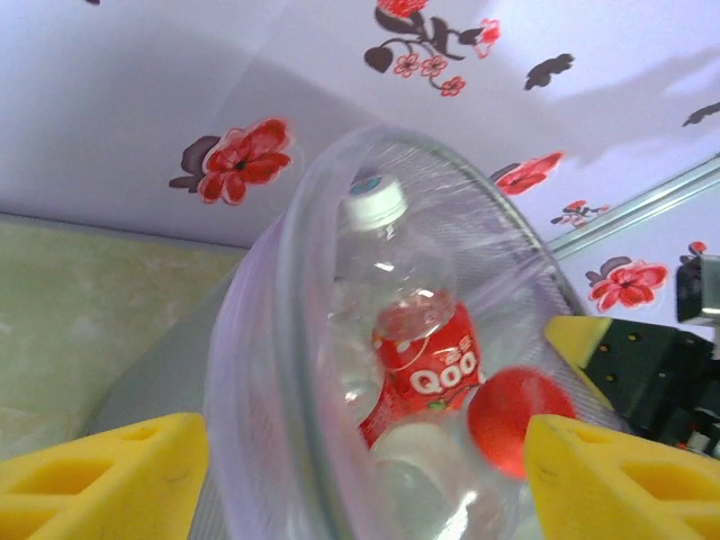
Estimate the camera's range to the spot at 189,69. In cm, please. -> Maybe 28.7 centimeters.
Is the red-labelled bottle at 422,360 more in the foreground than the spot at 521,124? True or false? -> true
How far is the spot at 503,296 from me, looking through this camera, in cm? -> Roughly 30.1 centimeters from the viewpoint.
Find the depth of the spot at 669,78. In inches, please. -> 17.0 inches from the camera.
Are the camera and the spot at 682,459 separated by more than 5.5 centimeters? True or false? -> true
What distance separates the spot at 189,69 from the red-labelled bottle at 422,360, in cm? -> Around 23.6 centimeters.
